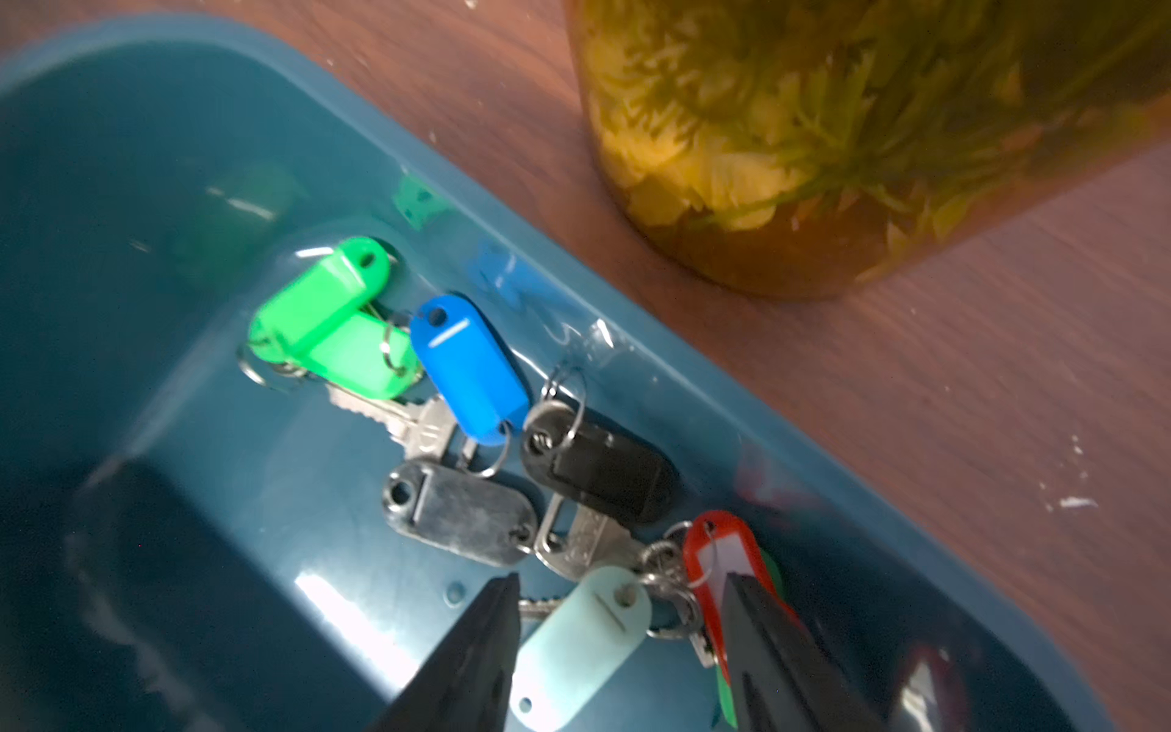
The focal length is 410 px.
Operator: Horizontally in the photo, is the path from the blue tag @ (x=468, y=368) to the red tag @ (x=723, y=558) to the right or to the left?
Robot: right
Operator: Is the blue tag @ (x=468, y=368) over 6 cm across? Yes or no?
Robot: no
Operator: Moving the red tag @ (x=723, y=558) horizontally to reach the grey tag @ (x=456, y=507): right or left?
Robot: left
Operator: Relative to the pale tag @ (x=583, y=640), is the blue tag @ (x=468, y=368) up or down in the image?
Robot: up
Operator: In the camera image, is the grey tag @ (x=456, y=507) up or down from the blue tag @ (x=468, y=368)?
Robot: down
Operator: Tell me whether the red tag @ (x=723, y=558) needs to go down or up in the image to reach the blue tag @ (x=468, y=368).
Robot: up
Operator: Assuming the black tag @ (x=601, y=468) stays put, should the pale tag @ (x=583, y=640) be carried down or up in the picture to reach it?
Robot: up
